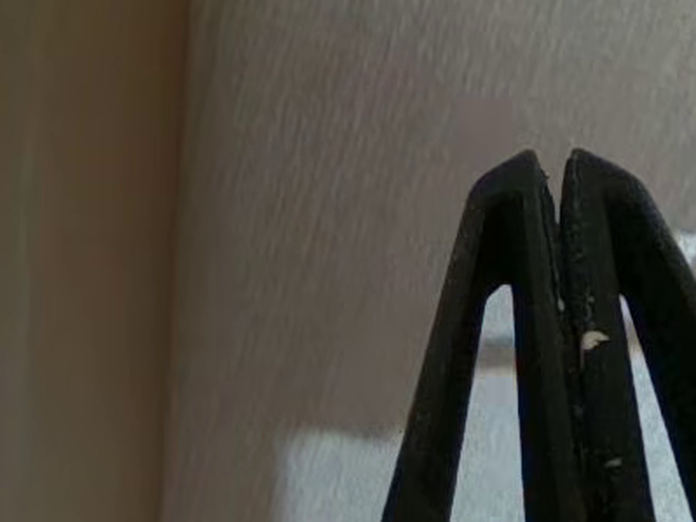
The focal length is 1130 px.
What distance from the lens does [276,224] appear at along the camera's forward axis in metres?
0.213

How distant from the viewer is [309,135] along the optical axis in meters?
0.205

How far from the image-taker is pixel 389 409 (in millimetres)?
223

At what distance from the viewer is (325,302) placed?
21.7 centimetres

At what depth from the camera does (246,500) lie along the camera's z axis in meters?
0.239

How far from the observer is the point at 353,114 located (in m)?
0.201

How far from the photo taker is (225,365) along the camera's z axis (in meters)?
0.227

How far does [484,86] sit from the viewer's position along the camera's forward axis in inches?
7.67

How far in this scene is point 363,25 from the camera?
0.639ft
